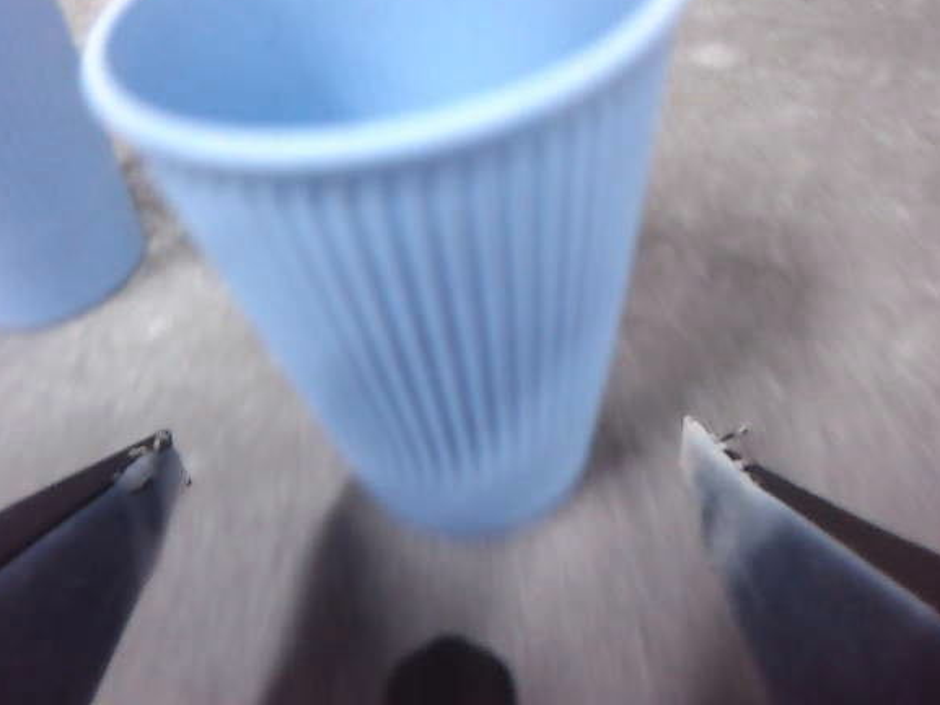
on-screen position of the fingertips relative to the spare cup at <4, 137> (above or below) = below
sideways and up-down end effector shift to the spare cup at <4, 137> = 10.6 cm left, 4.7 cm up
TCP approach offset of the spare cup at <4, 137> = 6.8 cm
